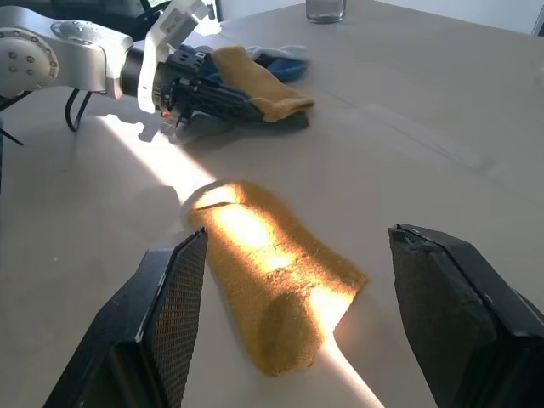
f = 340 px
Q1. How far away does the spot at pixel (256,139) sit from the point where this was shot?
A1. approx. 14.4 inches

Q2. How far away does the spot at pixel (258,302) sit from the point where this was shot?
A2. approx. 8.2 inches

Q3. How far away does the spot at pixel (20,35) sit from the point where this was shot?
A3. approx. 11.7 inches

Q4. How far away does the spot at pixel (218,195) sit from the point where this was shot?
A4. approx. 11.1 inches

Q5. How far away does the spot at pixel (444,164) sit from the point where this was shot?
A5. approx. 12.2 inches

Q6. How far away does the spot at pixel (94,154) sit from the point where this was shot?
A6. approx. 14.6 inches

